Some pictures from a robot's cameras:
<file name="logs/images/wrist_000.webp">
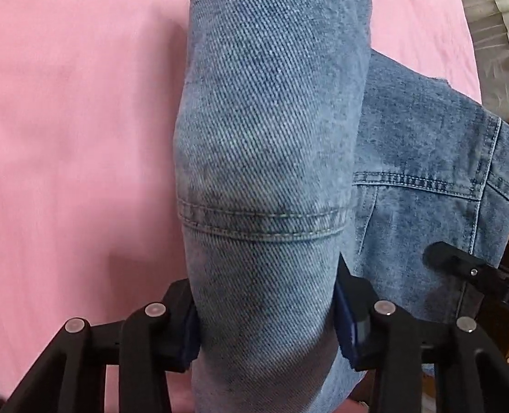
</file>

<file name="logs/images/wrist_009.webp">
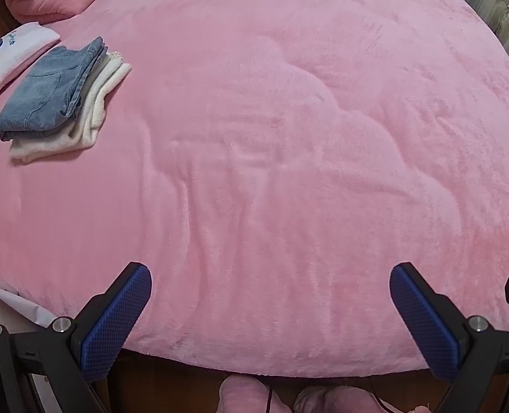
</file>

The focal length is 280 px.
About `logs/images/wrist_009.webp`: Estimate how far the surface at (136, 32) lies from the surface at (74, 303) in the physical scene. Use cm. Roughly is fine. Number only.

60

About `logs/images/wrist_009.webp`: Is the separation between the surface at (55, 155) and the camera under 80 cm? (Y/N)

Y.

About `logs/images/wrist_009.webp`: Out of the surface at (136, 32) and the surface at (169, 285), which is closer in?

surface at (169, 285)

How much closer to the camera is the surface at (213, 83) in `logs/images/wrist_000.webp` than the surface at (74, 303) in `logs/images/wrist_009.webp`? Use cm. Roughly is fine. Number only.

28

